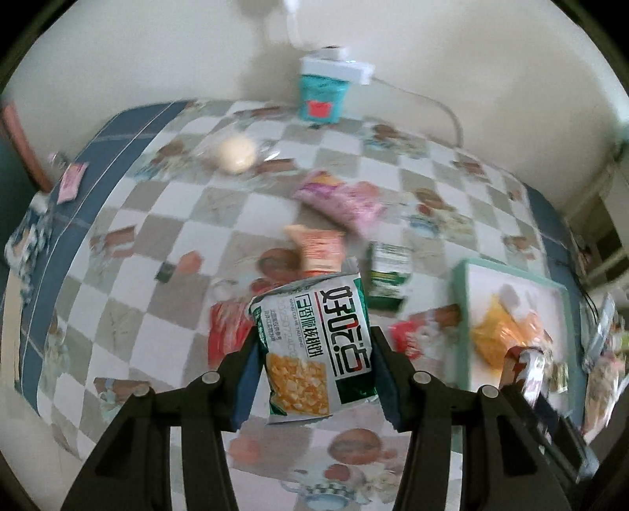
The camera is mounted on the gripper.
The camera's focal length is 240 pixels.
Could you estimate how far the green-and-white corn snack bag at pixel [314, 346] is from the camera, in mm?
100

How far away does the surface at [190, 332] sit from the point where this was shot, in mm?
215

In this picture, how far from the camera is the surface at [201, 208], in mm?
280

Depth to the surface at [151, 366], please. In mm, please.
193

